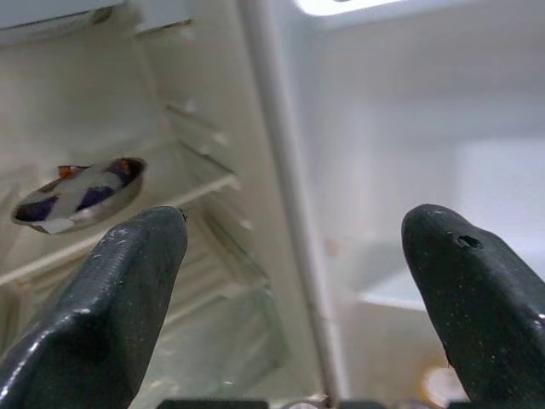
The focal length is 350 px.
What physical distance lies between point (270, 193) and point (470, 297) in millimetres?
332

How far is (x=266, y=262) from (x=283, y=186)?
196 millimetres

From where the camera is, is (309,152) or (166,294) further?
(309,152)

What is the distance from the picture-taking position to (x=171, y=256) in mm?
90

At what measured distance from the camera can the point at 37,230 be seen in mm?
416

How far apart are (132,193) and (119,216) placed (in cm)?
3.2

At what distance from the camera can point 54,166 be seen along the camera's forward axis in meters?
0.568

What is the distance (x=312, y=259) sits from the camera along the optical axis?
0.926 feet

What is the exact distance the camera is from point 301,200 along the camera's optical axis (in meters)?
0.252

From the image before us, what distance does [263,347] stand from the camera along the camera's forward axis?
23.77 inches

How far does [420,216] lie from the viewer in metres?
0.092

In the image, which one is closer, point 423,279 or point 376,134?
point 423,279

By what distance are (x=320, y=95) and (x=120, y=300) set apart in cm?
18.5

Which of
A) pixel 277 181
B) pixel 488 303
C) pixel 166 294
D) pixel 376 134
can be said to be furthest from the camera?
pixel 277 181

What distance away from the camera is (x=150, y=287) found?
7.4 cm

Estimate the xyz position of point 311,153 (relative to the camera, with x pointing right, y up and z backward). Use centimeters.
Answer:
(2.3, 3.4, -23.0)

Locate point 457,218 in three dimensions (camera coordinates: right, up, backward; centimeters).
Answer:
(4.4, -0.3, -8.4)
